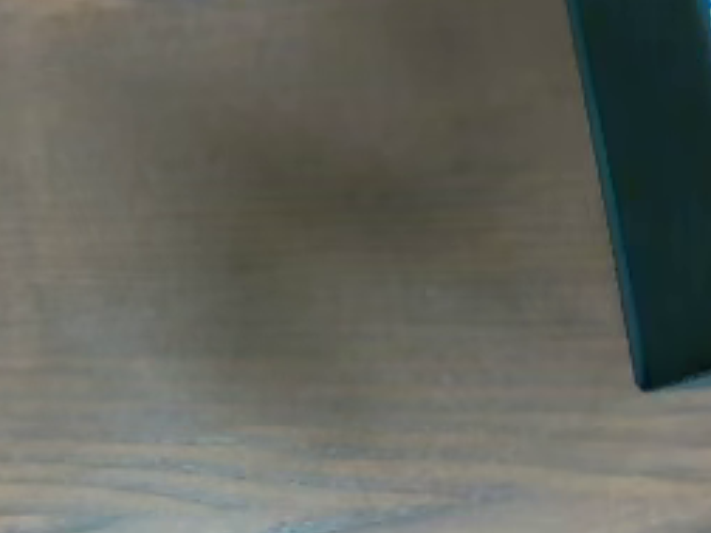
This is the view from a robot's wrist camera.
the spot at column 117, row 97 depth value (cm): 31.7
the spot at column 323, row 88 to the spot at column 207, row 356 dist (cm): 10.0
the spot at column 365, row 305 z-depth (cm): 30.4
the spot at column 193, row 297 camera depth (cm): 30.2
